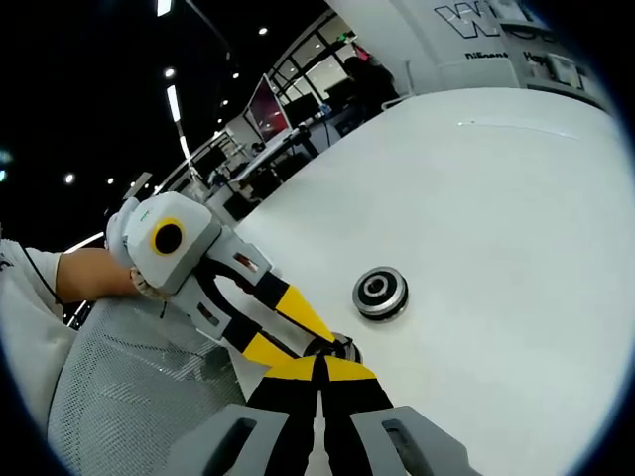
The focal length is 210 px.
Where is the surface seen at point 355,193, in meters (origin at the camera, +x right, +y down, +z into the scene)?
(0.054, -0.088, 0.311)

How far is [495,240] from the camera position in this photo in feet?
0.429

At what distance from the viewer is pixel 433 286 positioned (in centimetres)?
14.4

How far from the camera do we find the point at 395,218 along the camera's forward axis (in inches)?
8.77

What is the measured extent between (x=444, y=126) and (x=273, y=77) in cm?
380.4

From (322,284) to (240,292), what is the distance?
0.497 feet

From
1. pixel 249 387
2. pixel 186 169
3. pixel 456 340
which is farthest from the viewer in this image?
pixel 186 169

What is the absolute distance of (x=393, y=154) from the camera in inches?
13.52

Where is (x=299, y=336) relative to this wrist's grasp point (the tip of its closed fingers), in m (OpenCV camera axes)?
(-0.024, 0.018, 0.058)

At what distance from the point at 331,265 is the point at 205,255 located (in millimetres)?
130

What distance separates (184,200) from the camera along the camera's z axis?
0.408 ft

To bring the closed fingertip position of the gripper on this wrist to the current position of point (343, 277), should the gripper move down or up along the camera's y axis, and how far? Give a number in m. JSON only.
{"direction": "up", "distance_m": 0.036}

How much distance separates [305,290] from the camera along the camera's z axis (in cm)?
22.4

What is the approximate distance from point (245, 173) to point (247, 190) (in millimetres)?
2603

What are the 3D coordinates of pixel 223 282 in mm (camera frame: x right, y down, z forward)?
(-179, 58, 357)

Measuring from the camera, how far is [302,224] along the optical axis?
33.5 cm

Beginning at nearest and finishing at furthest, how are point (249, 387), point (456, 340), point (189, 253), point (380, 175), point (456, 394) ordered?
point (456, 394) → point (456, 340) → point (189, 253) → point (249, 387) → point (380, 175)

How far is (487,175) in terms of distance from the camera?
7.03 inches

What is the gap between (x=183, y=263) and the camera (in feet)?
0.432

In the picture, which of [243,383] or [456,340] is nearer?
[456,340]

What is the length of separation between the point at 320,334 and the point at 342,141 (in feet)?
2.085

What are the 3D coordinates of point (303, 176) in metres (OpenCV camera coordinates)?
(-0.047, -0.206, 0.549)

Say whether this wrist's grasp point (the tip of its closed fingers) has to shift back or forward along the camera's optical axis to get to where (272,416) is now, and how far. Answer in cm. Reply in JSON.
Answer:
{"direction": "back", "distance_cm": 7.6}

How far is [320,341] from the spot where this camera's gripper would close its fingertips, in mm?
20

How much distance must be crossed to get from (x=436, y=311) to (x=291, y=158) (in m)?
2.274

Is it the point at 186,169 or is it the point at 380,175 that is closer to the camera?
the point at 380,175
